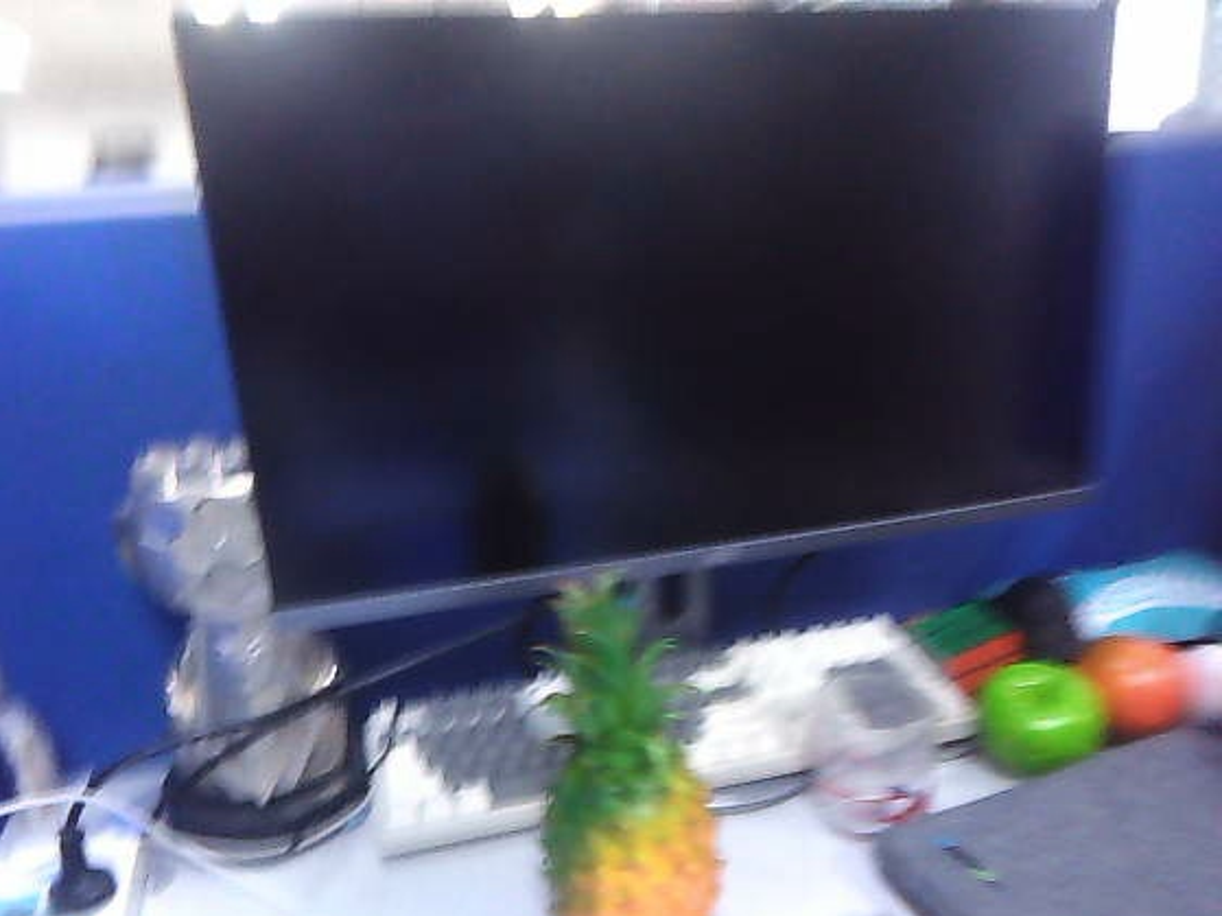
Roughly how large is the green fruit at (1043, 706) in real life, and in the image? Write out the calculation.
Physical size ≈ 7.5 cm
Edge pixels: (1043, 663), (1043, 770)
Apparent size = 770 - 663 = 107 px
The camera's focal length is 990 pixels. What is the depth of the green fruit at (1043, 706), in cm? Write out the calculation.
Distance = focal length × physical size / apparent size = 990 × 7.5 / 107 = 69.4 cm
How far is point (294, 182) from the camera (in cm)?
54.9
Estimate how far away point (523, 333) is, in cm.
60.8
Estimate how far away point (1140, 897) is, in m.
0.558
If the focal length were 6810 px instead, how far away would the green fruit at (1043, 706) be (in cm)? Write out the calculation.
Distance = focal length × physical size / apparent size = 6810 × 7.5 / 107 = 477.3 cm
